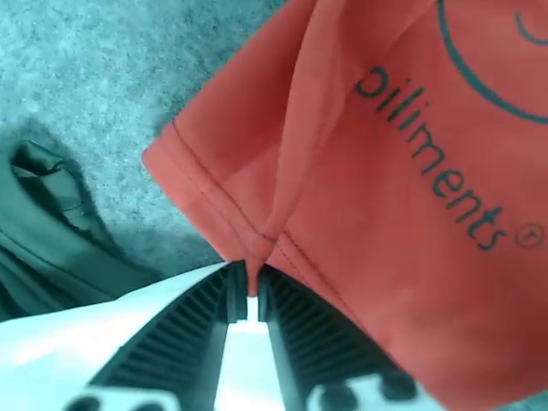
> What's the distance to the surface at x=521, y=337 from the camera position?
Depth: 6.2 inches.
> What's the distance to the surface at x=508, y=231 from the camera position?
Depth: 6.0 inches.
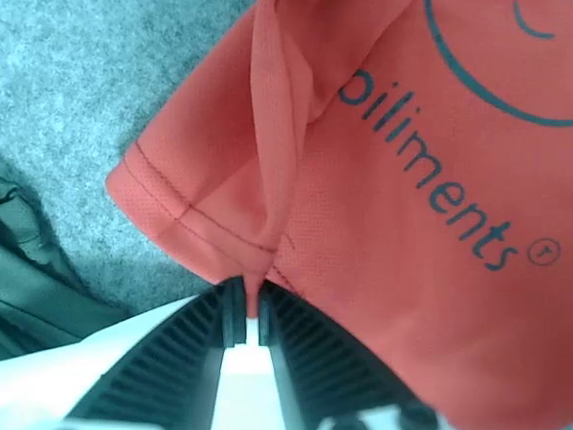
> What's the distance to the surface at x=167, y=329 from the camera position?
Depth: 4.1 inches.
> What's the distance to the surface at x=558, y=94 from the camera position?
Depth: 5.6 inches.
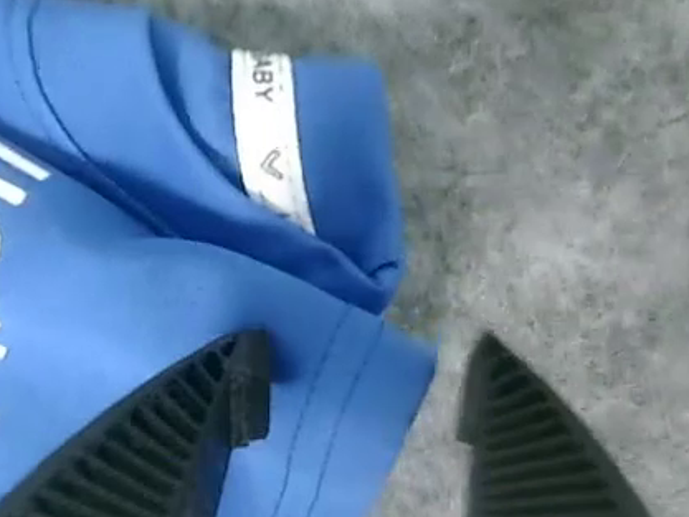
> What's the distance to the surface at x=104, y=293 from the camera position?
Depth: 5.2 inches.
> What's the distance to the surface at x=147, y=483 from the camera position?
Depth: 3.7 inches.
